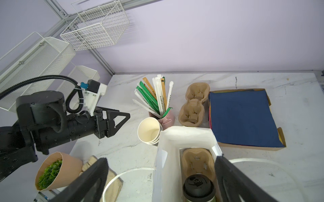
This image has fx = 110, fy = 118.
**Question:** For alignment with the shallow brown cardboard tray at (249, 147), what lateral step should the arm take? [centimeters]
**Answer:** right 30.2 centimeters

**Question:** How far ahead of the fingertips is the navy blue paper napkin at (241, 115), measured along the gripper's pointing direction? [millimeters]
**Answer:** about 293 millimeters

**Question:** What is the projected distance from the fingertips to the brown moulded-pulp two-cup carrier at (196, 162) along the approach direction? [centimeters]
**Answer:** about 22.3 centimeters

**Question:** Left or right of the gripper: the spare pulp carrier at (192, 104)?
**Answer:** right

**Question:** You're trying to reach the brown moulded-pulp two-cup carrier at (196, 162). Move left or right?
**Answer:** right

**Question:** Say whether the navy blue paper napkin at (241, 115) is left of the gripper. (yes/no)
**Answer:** no

